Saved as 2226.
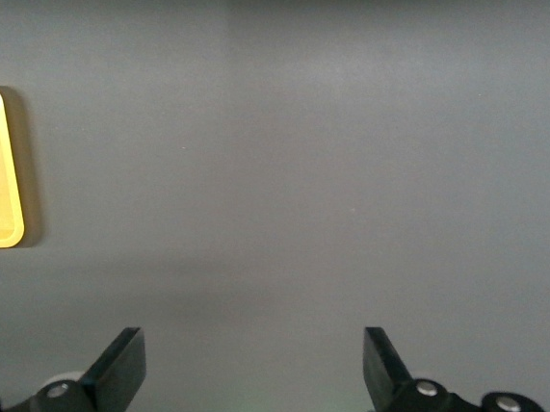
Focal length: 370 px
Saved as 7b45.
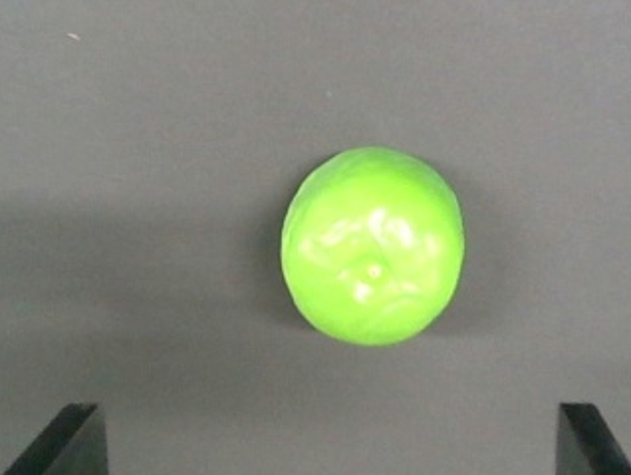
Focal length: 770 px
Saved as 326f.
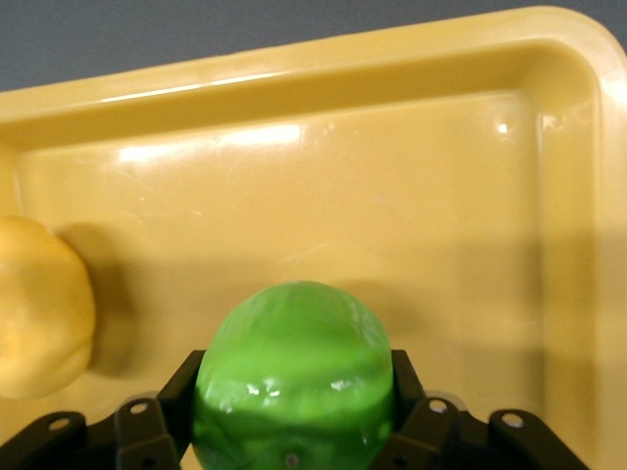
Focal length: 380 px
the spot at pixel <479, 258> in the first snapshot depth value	628 millimeters.
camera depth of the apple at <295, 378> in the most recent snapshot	115 millimeters.
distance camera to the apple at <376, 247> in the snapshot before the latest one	292 millimeters.
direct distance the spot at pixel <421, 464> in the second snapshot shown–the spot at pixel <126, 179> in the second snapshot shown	196 millimeters.
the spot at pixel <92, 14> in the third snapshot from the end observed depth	569 millimeters.
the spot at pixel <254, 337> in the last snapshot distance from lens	122 millimeters.
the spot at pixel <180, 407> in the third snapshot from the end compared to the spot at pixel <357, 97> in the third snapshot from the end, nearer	The spot at pixel <357, 97> in the third snapshot from the end.
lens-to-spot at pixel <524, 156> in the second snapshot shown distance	342 millimeters.
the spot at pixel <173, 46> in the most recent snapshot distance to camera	200 millimeters.
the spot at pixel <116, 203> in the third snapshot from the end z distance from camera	620 millimeters.
